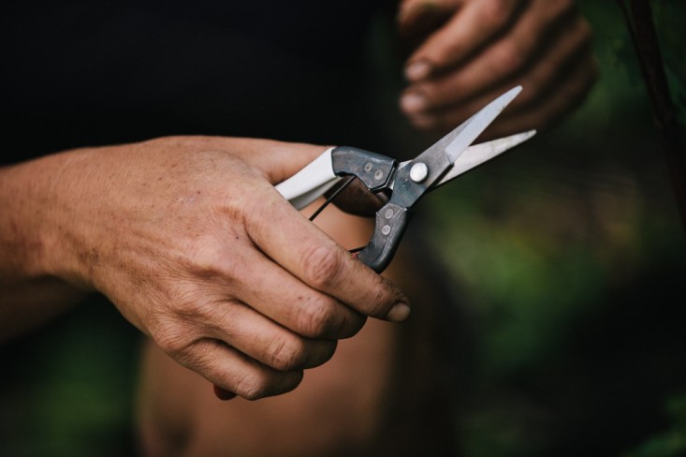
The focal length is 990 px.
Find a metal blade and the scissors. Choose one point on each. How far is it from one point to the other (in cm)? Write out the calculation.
Metal blade: pixel (478, 154), depth ≈ 41.4 cm
Scissors: pixel (401, 176), depth ≈ 42.9 cm
Difference across the image ≈ 3.2 cm
Depth difference = 42.9 - 41.4 = 1.5 cm
Total distance = sqrt(difference across the image^2 + depth difference^2) = sqrt(3.2^2 + 1.5^2) = 3.5 cm
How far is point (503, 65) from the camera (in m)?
0.52
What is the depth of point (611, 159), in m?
0.64
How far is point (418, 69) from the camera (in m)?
0.53
